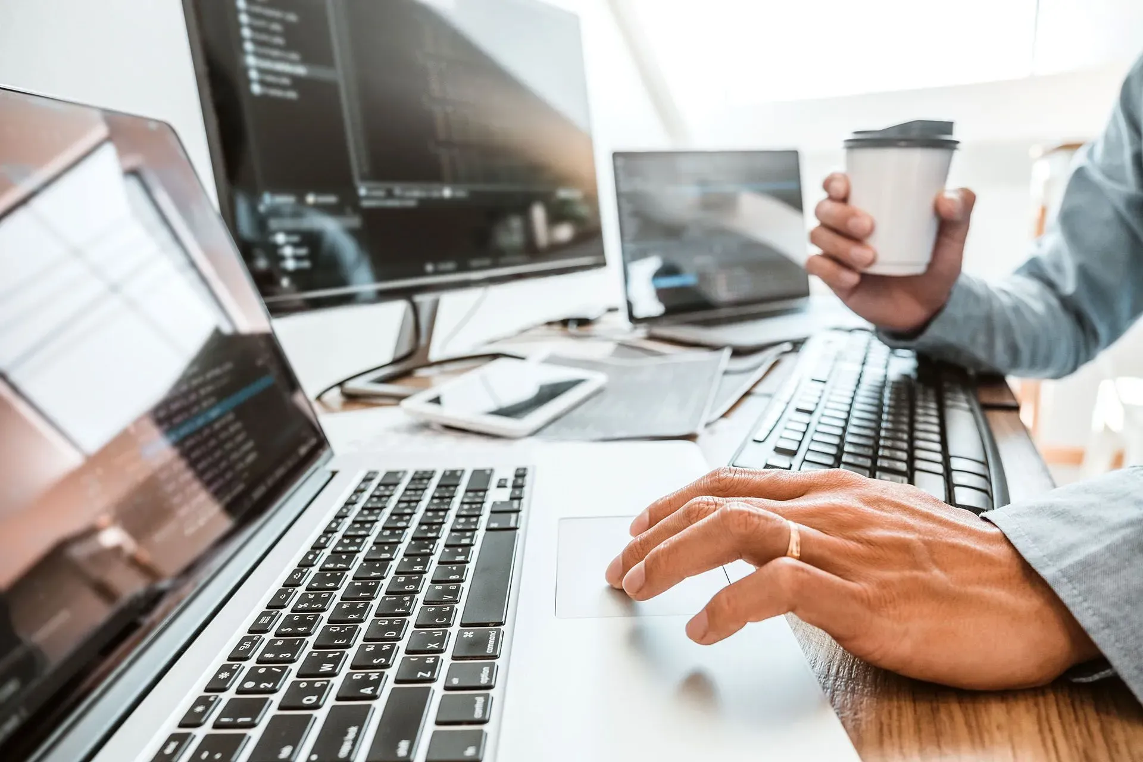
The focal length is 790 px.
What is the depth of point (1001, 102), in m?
1.32
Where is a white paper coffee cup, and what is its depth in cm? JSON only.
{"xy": [901, 190], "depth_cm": 60.1}
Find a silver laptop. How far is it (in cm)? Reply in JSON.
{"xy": [717, 247], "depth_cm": 103.7}
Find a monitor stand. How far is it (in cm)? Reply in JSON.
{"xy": [409, 353], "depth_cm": 86.3}
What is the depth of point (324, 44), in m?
0.69
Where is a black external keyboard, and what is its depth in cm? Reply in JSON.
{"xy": [880, 421], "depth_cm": 59.5}
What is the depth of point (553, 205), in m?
0.94
